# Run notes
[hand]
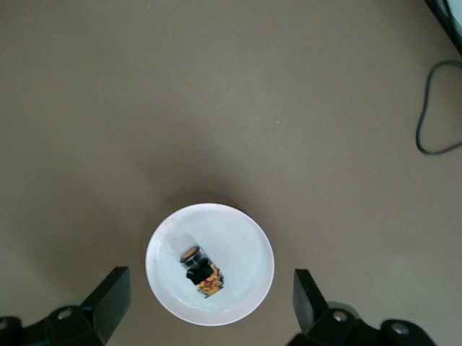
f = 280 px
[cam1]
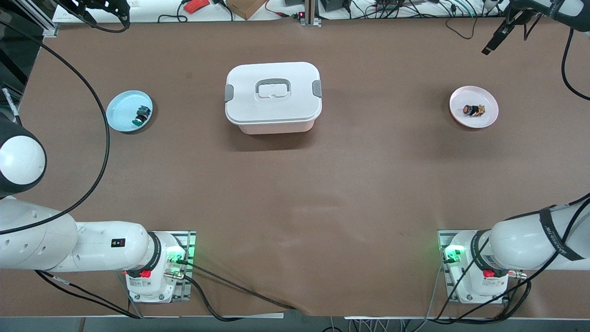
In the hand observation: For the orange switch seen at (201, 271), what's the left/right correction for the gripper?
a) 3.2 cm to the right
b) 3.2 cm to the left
b)

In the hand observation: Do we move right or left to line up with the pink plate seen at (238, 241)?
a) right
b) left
a)

